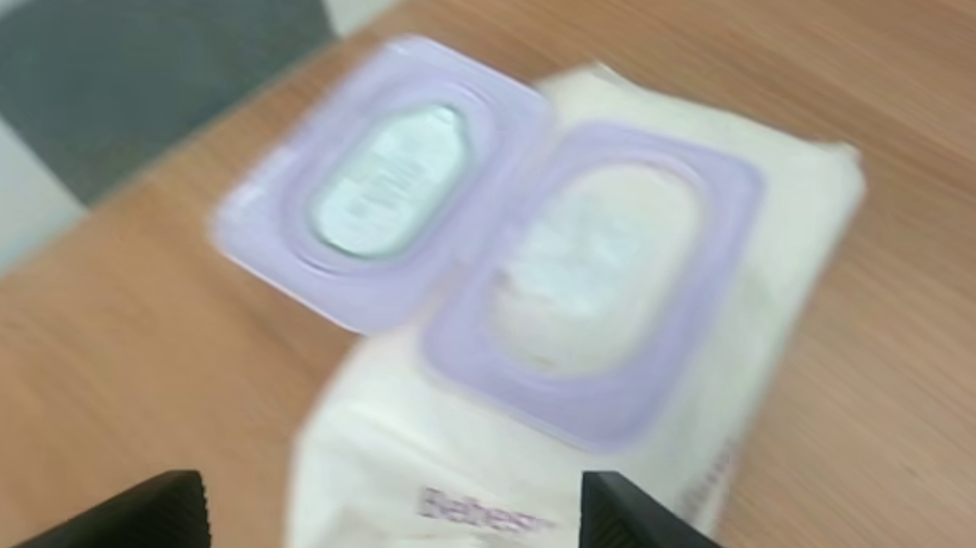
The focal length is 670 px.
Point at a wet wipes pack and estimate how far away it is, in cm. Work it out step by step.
Position in the image: (578, 278)
Edge pixels: (227, 252), (746, 434)
Span in the image = sqrt((746 - 227)^2 + (434 - 252)^2) = 550 px
Actual span: about 15.7 cm
Depth = focal length * actual span / span in the image = 670 * 15.7 / 550 = 19.1 cm
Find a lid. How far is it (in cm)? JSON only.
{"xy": [362, 209], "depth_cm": 20.9}
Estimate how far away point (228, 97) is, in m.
0.33
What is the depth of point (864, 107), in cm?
31.1
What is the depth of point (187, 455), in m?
0.26
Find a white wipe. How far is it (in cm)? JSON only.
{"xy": [416, 476], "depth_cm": 18.7}
